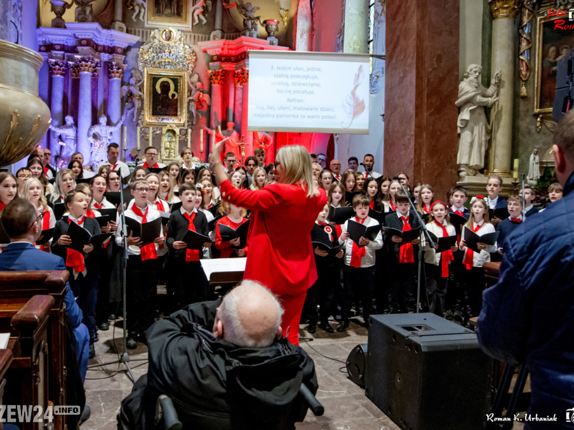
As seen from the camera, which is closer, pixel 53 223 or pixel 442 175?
pixel 53 223

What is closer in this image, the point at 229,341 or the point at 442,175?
the point at 229,341

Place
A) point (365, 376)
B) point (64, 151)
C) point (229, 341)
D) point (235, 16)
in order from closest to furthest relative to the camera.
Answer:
point (229, 341) → point (365, 376) → point (64, 151) → point (235, 16)

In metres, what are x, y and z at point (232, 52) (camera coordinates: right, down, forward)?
(-1.72, -5.16, 16.26)

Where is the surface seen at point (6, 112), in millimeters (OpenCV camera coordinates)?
(-2898, -1060, 5239)

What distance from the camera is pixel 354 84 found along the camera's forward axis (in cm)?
701

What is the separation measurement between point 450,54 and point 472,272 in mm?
3435

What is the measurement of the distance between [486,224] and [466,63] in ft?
11.0

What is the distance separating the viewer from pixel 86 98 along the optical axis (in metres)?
14.7

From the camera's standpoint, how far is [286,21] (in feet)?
56.8

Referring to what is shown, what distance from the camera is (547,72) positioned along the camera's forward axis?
27.7 ft

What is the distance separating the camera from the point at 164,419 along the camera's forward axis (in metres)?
1.65

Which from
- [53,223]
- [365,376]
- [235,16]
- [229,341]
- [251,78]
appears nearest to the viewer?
[229,341]

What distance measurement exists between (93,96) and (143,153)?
2.20 meters

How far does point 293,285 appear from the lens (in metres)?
2.98

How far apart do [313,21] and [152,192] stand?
12.5 meters

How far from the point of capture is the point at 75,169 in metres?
7.12

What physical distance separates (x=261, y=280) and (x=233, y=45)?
570 inches

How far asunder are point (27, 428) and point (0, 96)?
4178 mm

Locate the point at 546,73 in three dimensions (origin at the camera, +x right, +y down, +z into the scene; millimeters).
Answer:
(4190, -2294, 8430)

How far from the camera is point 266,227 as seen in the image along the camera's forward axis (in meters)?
3.00

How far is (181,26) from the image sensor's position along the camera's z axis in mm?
16508

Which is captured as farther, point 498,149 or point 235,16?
point 235,16
